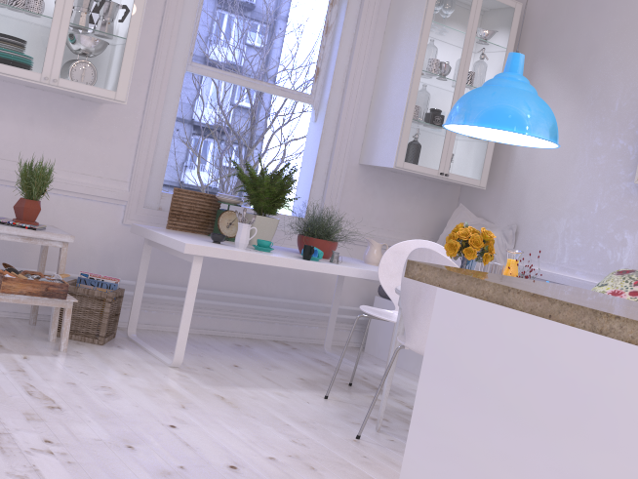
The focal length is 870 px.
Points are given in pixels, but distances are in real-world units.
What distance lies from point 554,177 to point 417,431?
3879mm

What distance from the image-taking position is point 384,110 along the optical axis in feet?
18.6

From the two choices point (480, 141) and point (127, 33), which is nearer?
point (127, 33)

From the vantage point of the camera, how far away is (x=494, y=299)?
1917mm

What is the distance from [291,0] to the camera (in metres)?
5.54

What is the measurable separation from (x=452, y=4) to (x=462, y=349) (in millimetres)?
4036

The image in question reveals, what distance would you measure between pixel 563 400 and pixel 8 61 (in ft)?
11.0

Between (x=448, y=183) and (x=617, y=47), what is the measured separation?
1.50m

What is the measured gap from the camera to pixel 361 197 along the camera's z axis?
19.3 ft

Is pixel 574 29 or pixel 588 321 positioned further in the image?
pixel 574 29

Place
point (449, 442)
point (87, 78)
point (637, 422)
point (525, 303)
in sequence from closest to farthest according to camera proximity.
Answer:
point (637, 422) → point (525, 303) → point (449, 442) → point (87, 78)

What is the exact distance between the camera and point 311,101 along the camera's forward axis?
5.72 m

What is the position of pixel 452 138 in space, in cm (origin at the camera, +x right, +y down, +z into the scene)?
(89, -68, 572)

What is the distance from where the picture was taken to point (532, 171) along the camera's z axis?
19.0 ft

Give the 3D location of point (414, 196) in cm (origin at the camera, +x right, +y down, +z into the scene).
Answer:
(68, -31, 613)

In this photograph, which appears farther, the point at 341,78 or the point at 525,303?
the point at 341,78

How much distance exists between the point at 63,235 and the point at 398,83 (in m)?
2.42

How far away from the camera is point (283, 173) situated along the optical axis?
4.83m

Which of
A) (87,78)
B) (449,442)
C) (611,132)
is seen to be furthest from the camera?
(611,132)

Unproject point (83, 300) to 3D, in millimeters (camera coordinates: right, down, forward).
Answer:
(-1202, 312, 4451)

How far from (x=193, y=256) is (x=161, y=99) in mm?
1245

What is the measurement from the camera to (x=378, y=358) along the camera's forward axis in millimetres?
5680

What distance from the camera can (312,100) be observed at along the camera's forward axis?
572cm
